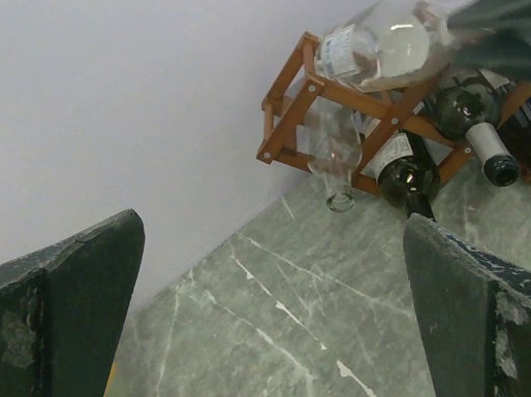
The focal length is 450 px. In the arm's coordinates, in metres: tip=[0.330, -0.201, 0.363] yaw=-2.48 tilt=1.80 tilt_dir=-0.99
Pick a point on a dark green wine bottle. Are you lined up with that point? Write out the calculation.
Dark green wine bottle: at (463, 104)
Where the gripper would land if lowered straight down: below the image
Gap right in the image ≈ 0.137 m
Gap up in the image ≈ 0.311 m
Image right, in the arm's axes = (cos(yaw), sin(yaw)) = (cos(-2.48), sin(-2.48)) = (-0.789, -0.614)
Image up, in the arm's axes = (-sin(yaw), cos(yaw)) = (0.614, -0.789)
Move = gap right × image right + gap up × image up = 0.137 × (-0.789, -0.614) + 0.311 × (0.614, -0.789) = (0.083, -0.329) m
Target = tip + move = (0.330, -0.201) + (0.083, -0.329) = (0.413, -0.530) m
Length of the move = √(0.083² + (-0.329)²) = 0.339 m
Lined up (within 0.02 m)? 0.339 ≥ 0.02, so no
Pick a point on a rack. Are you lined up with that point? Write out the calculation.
Rack: at (289, 112)
Where the gripper would land if lowered straight down: below the image
Gap right in the image ≈ -0.045 m
Gap up in the image ≈ 0.336 m
Image right, in the arm's axes = (cos(yaw), sin(yaw)) = (cos(-2.48), sin(-2.48)) = (-0.789, -0.614)
Image up, in the arm's axes = (-sin(yaw), cos(yaw)) = (0.614, -0.789)
Move = gap right × image right + gap up × image up = -0.045 × (-0.789, -0.614) + 0.336 × (0.614, -0.789) = (0.242, -0.237) m
Target = tip + move = (0.330, -0.201) + (0.242, -0.237) = (0.572, -0.438) m
Length of the move = √(0.242² + (-0.237)²) = 0.339 m
Lined up (within 0.02 m)? 0.339 ≥ 0.02, so no
